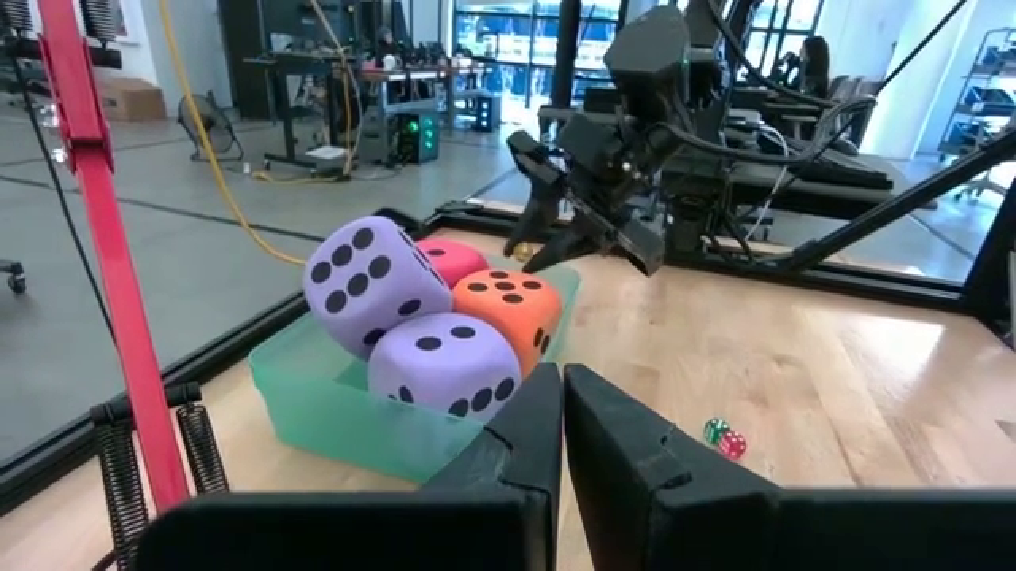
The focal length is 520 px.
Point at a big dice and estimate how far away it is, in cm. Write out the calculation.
Position in the image: (375, 286)
Edges: (322, 324), (418, 251)
Size in pixels = sqrt((418 - 322)**2 + (324 - 251)**2) = 121 px
Actual size ~ 8.2 cm
Distance = focal length * actual size / size in pixels = 520 * 8.2 / 121 = 35.2 cm
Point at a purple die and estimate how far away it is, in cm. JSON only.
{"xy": [442, 365], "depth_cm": 31.9}
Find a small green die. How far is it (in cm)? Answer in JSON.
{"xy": [718, 427], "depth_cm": 39.6}
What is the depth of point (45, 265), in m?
2.439
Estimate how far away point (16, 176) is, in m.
3.581
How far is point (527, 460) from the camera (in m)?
0.065
